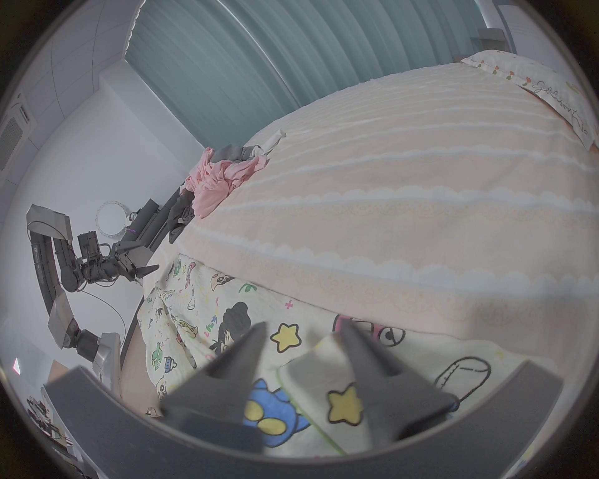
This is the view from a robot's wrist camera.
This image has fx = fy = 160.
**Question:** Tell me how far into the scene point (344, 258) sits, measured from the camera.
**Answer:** ~13.0 centimeters

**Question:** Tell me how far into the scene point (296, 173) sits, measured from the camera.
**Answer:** ~27.3 centimeters

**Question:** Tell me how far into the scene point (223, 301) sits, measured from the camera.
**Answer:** ~15.5 centimeters

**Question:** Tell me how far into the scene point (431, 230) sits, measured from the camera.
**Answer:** ~10.1 centimeters

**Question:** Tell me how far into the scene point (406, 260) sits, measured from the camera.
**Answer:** ~10.1 centimeters

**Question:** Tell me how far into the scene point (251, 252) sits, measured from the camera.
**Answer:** ~20.8 centimeters

